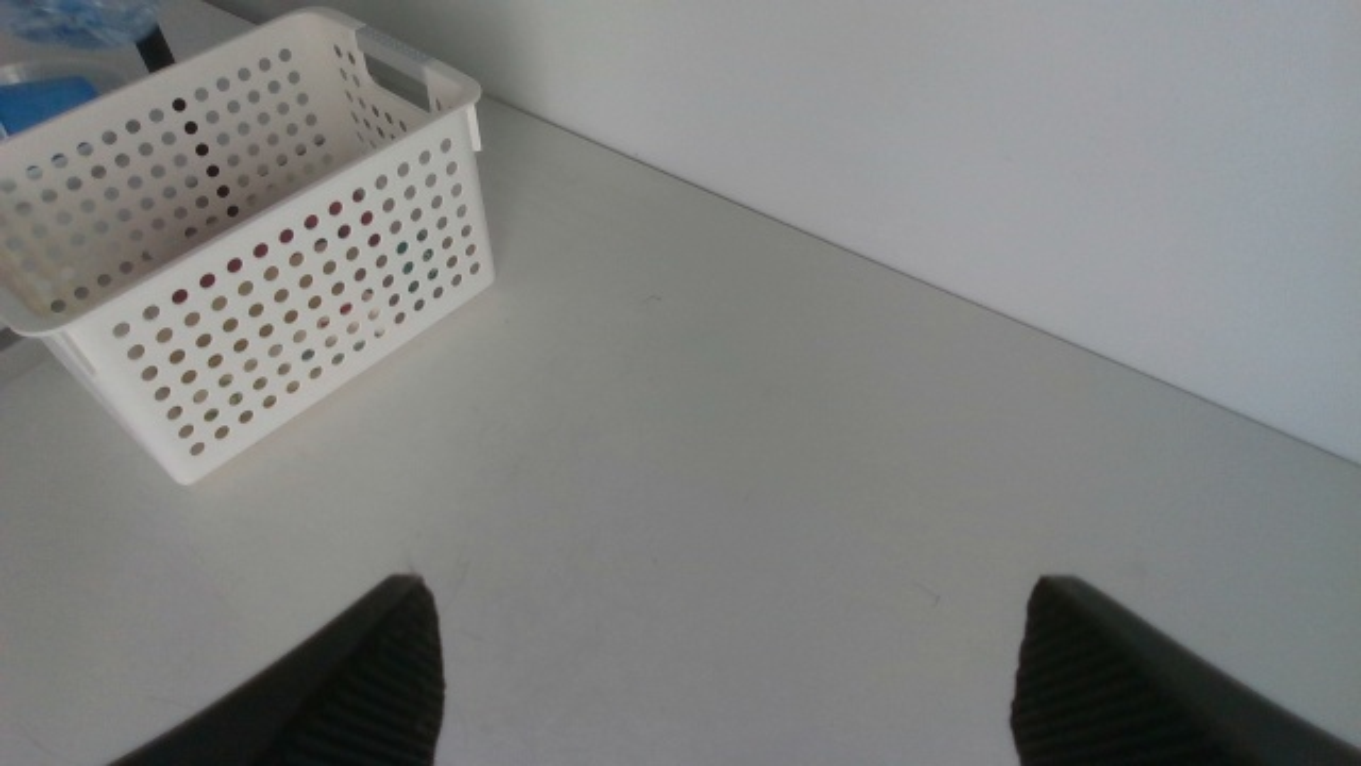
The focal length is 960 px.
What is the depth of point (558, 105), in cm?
79.6
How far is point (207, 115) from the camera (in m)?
0.631
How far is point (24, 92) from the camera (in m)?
0.734
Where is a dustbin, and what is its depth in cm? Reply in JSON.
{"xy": [277, 235], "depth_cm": 50.1}
